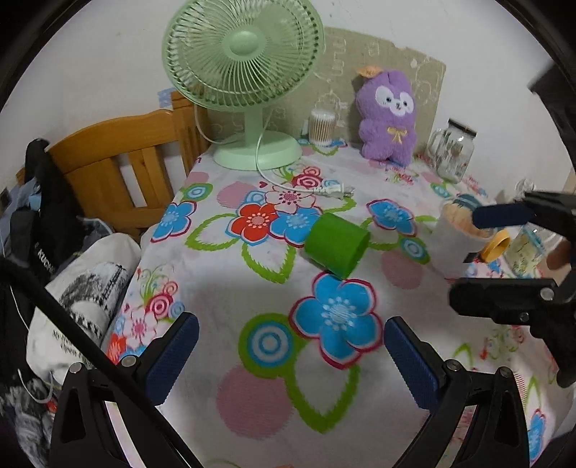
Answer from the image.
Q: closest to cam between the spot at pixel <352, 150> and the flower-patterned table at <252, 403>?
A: flower-patterned table at <252, 403>
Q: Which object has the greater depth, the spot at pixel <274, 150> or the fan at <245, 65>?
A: spot at pixel <274, 150>
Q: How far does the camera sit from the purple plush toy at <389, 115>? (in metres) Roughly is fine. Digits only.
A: 0.35
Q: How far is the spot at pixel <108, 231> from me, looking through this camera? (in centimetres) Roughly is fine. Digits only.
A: 57
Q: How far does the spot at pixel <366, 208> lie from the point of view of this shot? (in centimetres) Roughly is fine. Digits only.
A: 30
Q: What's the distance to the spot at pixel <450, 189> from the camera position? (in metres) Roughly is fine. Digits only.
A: 0.37
